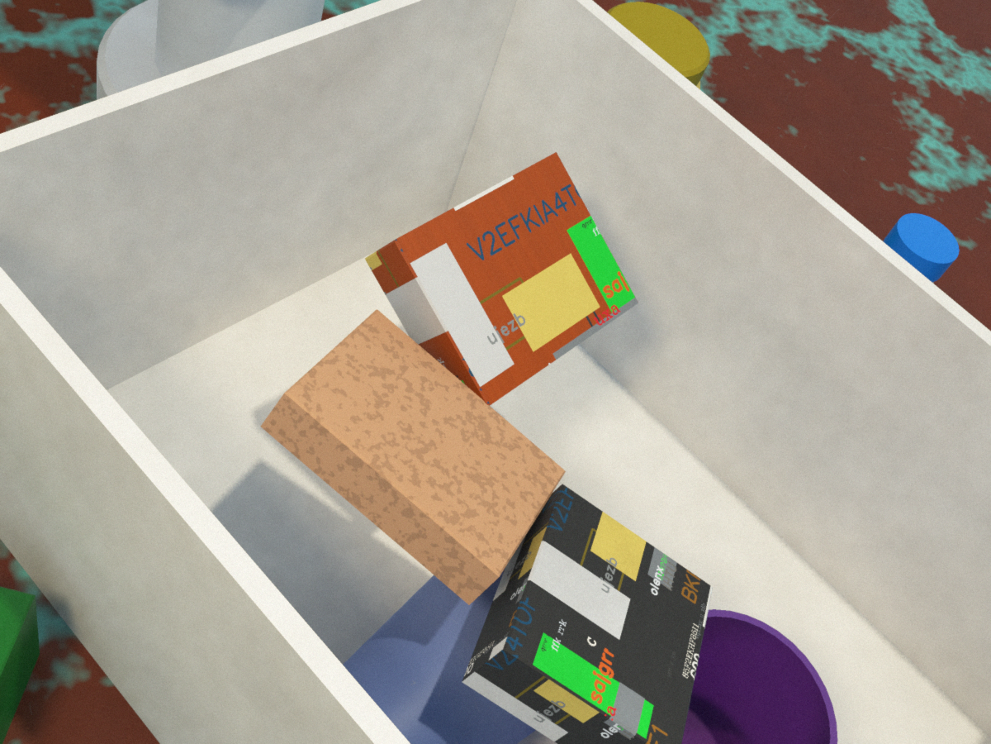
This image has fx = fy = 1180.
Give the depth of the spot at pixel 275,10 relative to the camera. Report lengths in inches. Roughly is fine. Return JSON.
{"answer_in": 23}

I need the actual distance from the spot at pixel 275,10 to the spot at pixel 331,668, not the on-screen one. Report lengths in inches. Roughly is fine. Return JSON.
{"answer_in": 14}

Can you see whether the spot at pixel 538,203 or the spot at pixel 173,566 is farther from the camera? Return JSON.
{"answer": "spot at pixel 538,203"}

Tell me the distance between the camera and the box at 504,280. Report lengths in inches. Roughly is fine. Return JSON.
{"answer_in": 18}

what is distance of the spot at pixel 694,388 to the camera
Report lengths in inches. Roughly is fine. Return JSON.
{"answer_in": 23}

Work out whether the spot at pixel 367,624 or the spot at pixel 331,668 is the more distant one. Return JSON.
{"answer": "spot at pixel 367,624"}

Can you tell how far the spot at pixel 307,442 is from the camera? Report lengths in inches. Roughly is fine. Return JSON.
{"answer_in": 16}

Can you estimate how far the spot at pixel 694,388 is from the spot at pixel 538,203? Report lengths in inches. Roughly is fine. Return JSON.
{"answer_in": 6}

